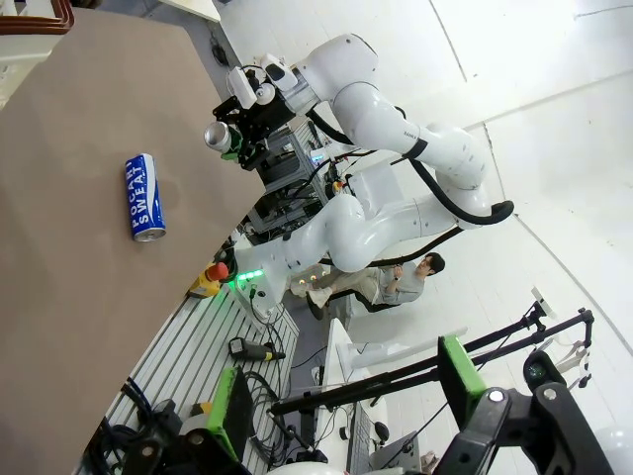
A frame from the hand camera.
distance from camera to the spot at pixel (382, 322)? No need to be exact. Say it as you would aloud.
three hundred seventy centimetres
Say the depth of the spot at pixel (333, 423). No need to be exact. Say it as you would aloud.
one hundred centimetres
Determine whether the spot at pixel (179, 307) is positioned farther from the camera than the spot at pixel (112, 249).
yes
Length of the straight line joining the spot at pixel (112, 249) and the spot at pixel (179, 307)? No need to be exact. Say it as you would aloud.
thirty-three centimetres
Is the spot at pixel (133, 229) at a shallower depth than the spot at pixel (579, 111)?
yes
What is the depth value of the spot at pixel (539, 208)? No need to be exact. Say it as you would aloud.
three hundred seventy-six centimetres
